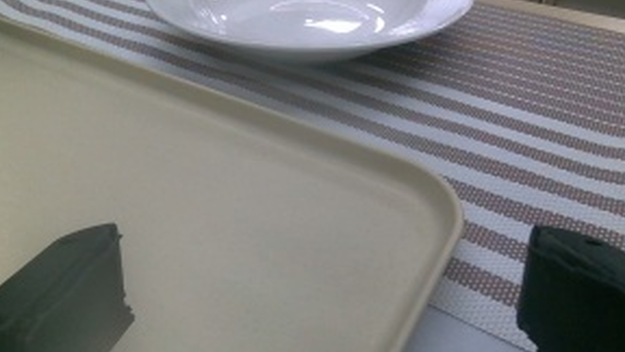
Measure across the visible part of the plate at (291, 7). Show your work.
Real size ≈ 18.5 cm
Edge pixels: (150, 8), (469, 8)
Apparent size = 469 - 150 = 319 px
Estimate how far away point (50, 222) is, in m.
0.191
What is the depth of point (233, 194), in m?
0.202
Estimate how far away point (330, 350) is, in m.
0.149
